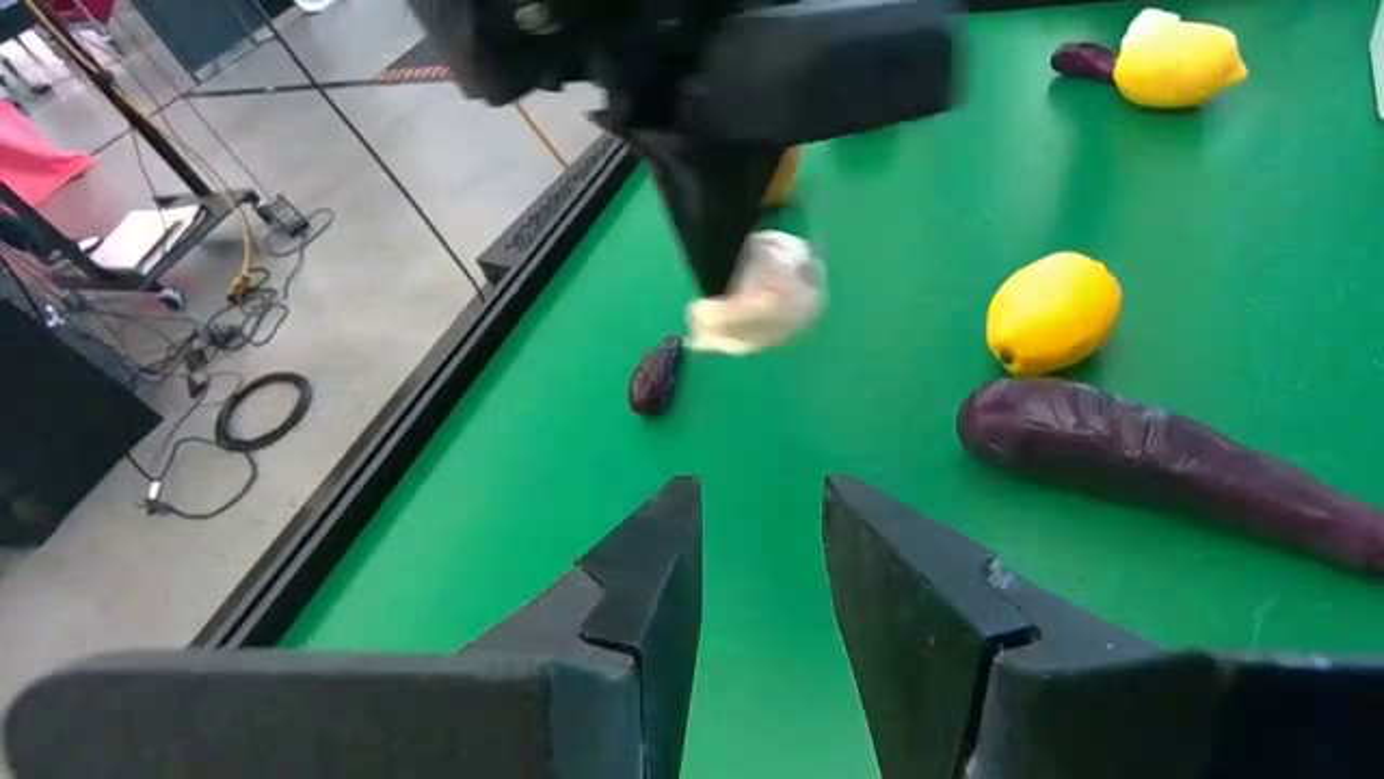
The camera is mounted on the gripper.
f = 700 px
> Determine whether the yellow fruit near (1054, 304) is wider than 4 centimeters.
Yes
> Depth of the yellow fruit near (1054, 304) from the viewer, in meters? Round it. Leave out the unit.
0.31
